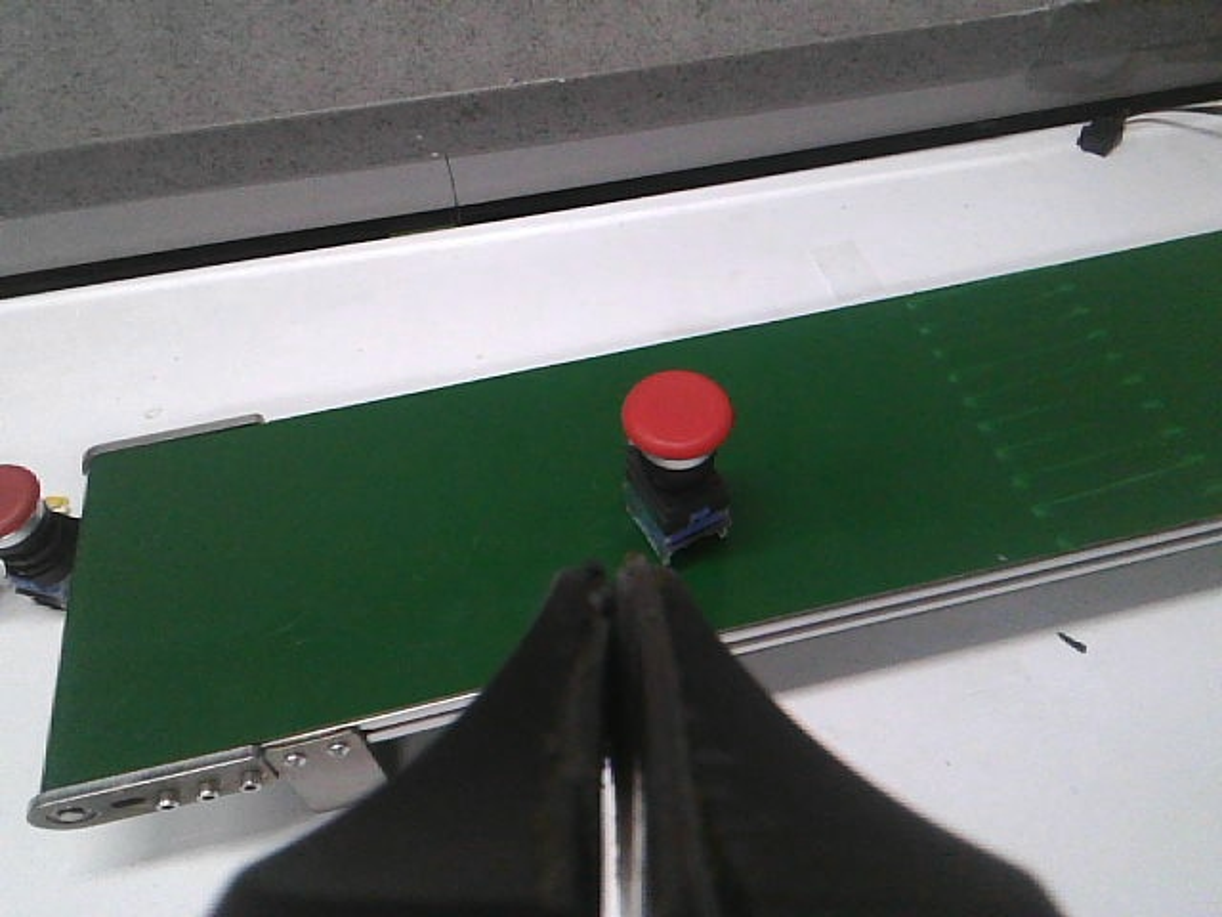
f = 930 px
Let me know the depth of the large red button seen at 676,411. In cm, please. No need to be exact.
around 32 centimeters
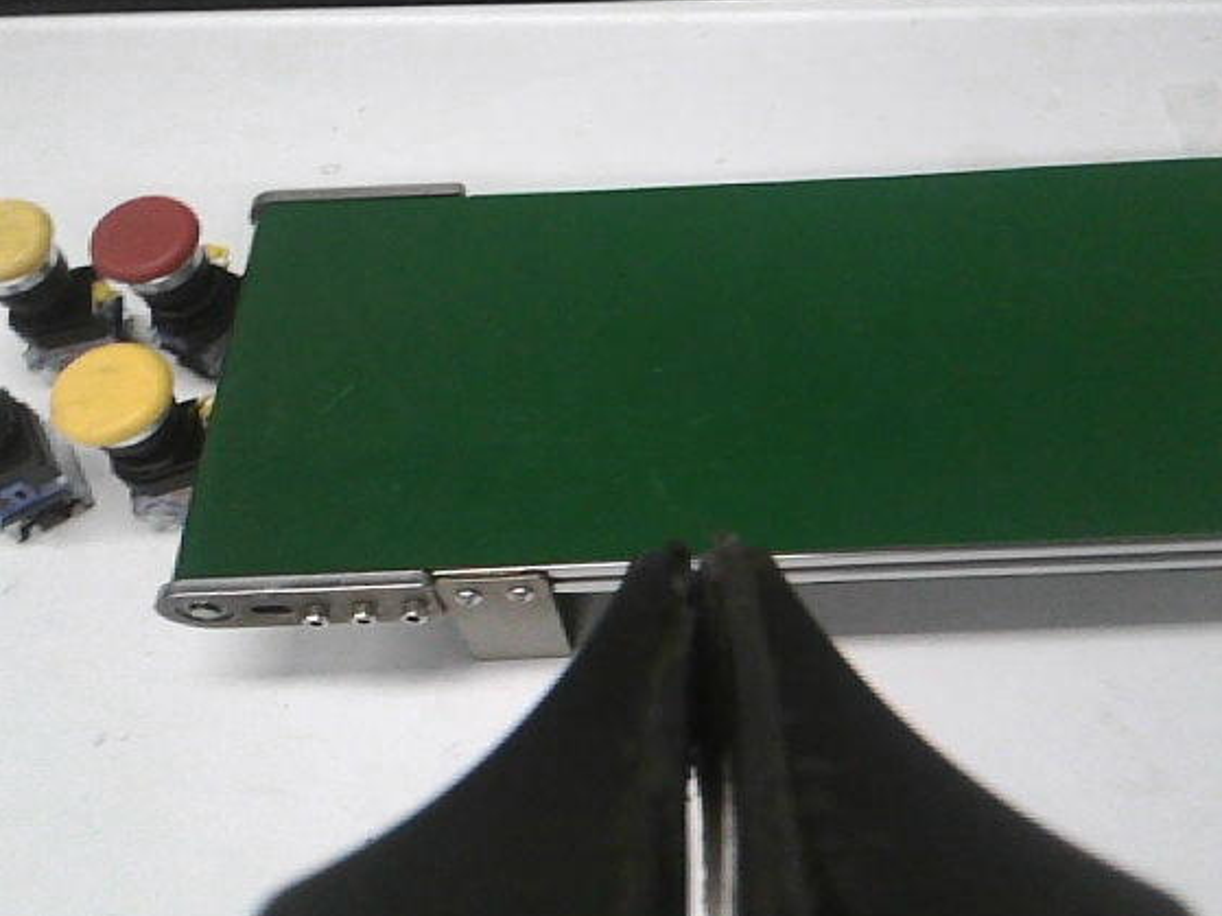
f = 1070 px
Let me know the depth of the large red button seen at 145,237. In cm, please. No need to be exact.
around 38 centimeters
